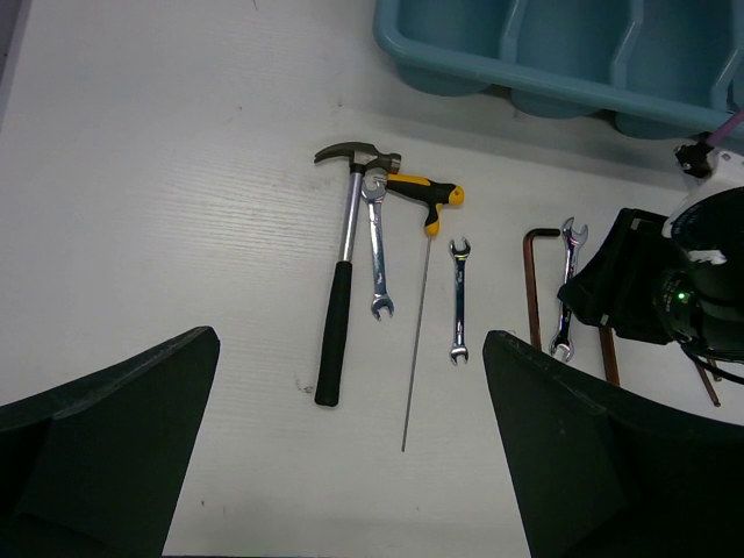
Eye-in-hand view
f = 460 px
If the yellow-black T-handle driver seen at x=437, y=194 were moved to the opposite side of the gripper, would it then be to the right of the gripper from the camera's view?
No.

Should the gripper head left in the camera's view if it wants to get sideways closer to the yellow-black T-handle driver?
No.

